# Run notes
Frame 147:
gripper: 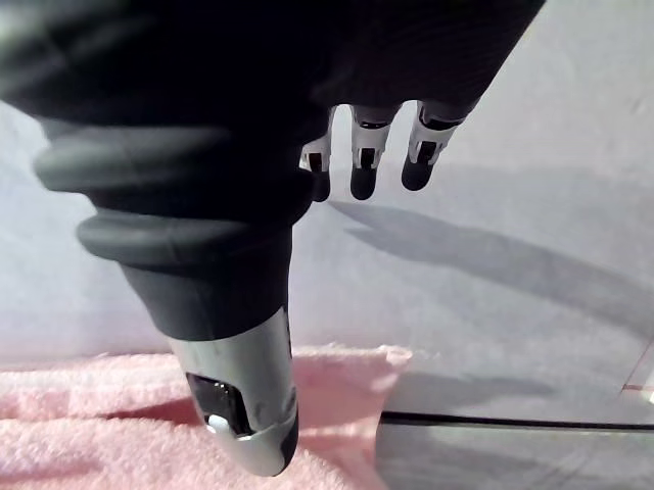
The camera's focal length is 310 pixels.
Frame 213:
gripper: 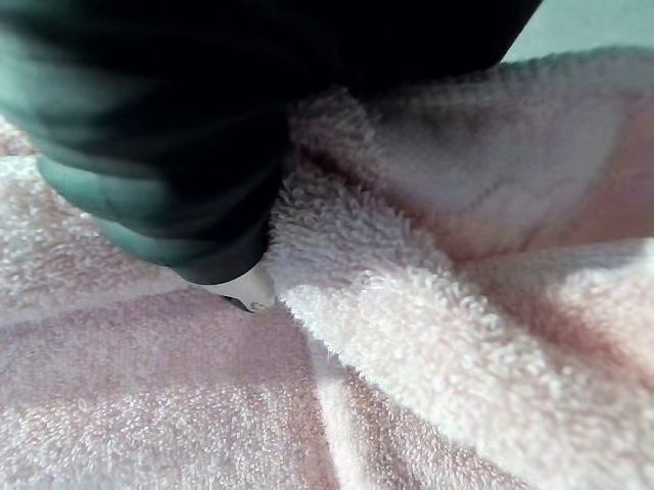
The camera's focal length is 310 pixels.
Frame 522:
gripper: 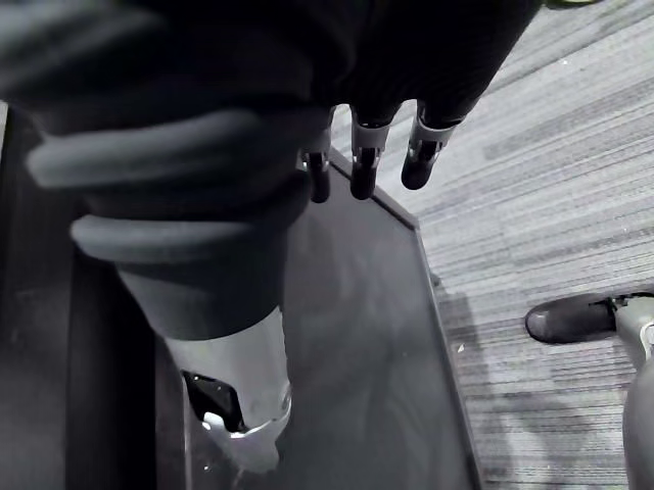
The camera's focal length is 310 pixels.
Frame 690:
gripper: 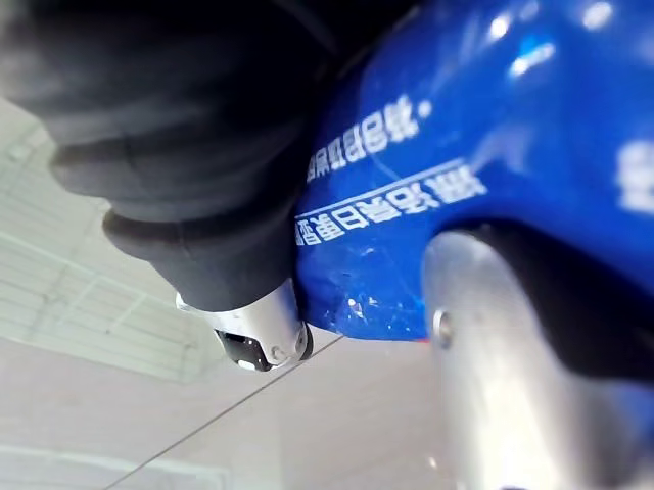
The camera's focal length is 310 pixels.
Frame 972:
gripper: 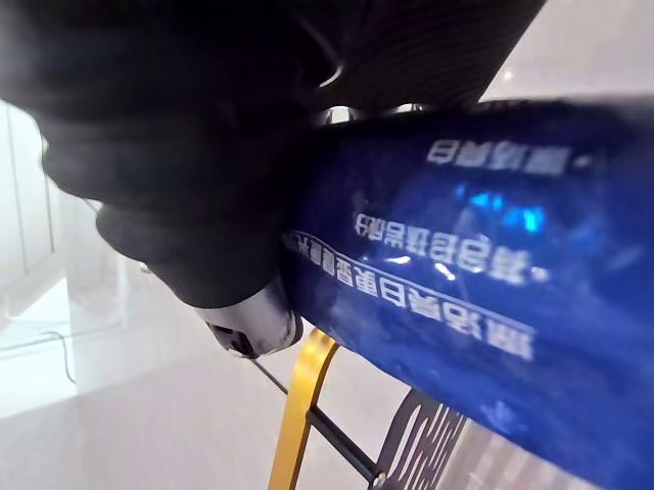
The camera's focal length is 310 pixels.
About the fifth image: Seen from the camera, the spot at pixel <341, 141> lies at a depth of 2.6 in.
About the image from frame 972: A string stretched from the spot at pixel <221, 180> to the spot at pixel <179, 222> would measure 0.5 in.
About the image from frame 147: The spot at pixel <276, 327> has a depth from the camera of 2.6 in.
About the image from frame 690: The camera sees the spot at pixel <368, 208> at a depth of 2.5 in.
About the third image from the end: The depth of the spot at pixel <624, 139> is 21.1 in.
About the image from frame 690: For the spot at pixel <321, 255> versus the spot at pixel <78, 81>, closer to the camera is the spot at pixel <78, 81>.
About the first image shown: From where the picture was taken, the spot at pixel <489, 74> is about 2.9 in away.
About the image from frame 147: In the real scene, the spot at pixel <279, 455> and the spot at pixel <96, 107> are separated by 3.2 in, point to point.
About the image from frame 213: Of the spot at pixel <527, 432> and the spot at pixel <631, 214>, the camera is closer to the spot at pixel <527, 432>.
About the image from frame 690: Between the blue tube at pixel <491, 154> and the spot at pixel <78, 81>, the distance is 2.5 in.
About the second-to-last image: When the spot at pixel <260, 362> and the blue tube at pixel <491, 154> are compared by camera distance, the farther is the spot at pixel <260, 362>.
